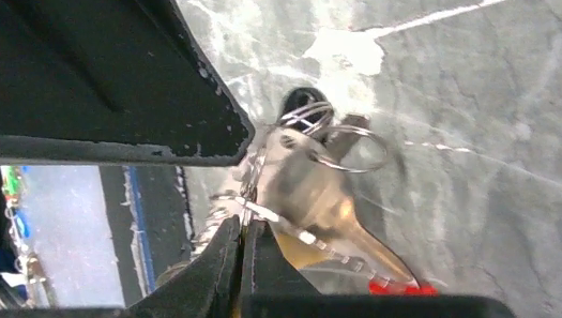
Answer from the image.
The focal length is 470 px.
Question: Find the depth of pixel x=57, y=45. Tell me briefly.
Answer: The camera is 0.083m from pixel x=57, y=45.

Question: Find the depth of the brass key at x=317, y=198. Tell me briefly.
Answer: The camera is 0.141m from the brass key at x=317, y=198.

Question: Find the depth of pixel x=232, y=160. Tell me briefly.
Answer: The camera is 0.112m from pixel x=232, y=160.

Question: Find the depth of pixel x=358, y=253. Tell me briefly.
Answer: The camera is 0.147m from pixel x=358, y=253.

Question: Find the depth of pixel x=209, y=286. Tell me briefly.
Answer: The camera is 0.088m from pixel x=209, y=286.

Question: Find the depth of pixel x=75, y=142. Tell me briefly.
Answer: The camera is 0.085m from pixel x=75, y=142.

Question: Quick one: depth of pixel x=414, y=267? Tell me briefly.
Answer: Estimated at 0.146m.

